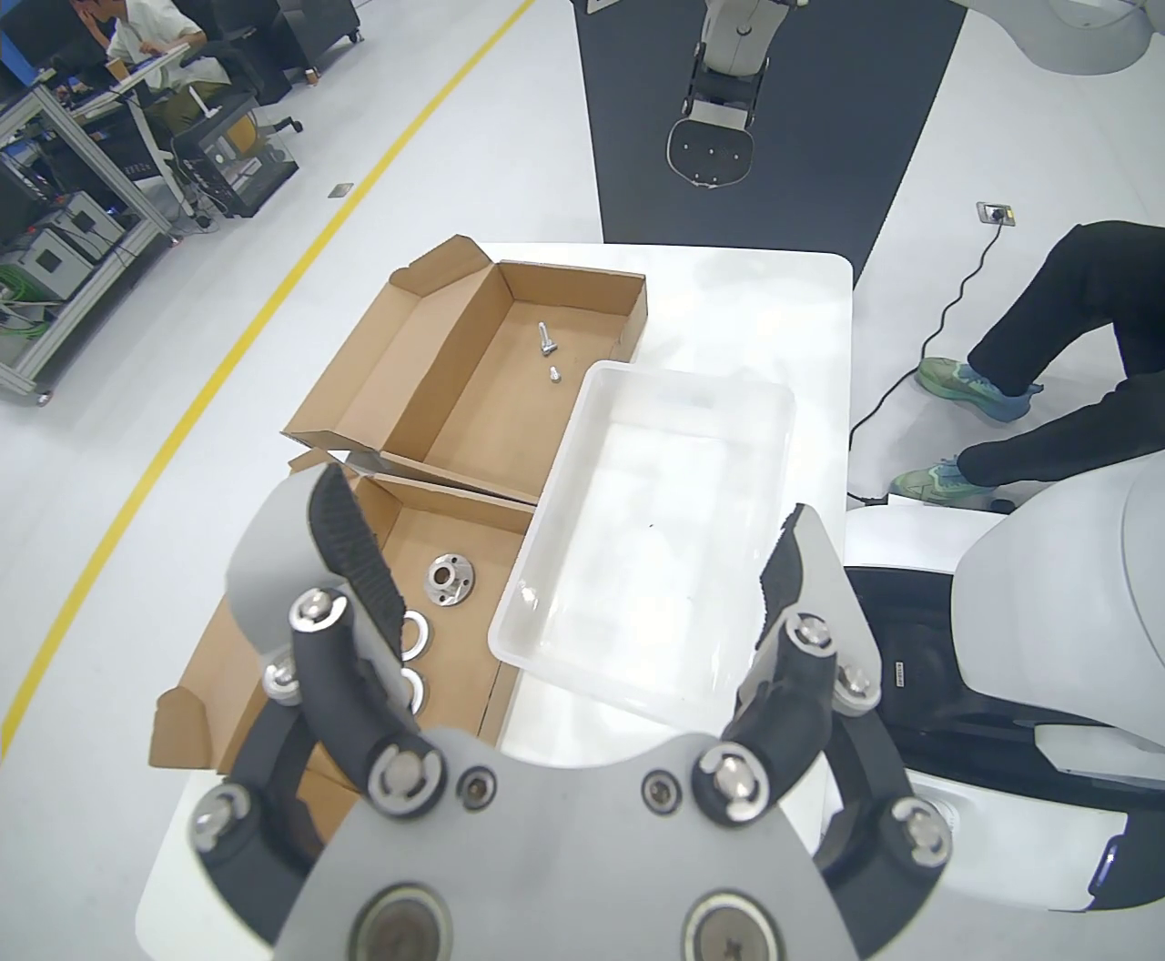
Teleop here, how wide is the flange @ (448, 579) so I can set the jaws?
about 54 mm
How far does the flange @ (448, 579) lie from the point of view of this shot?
about 468 mm
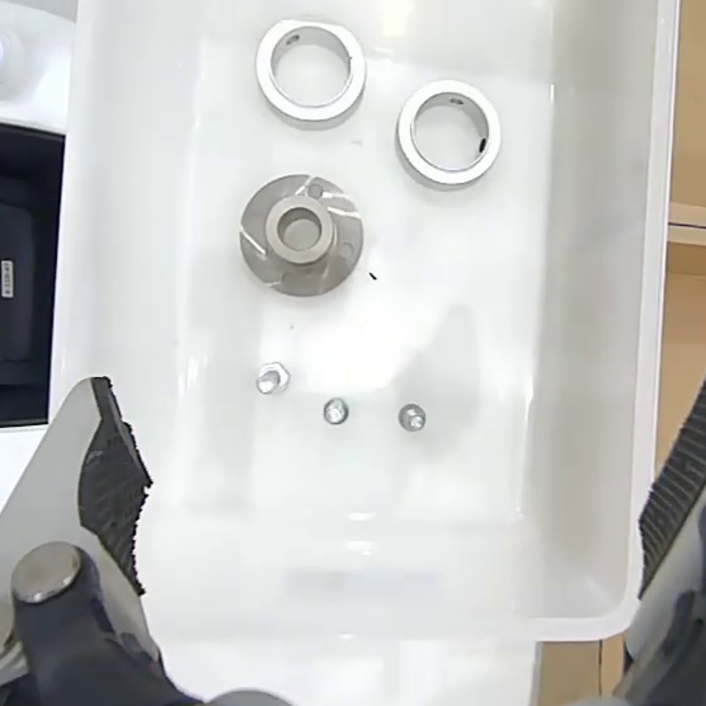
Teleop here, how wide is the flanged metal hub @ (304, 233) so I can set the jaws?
about 55 mm
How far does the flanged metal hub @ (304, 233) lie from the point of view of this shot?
about 272 mm
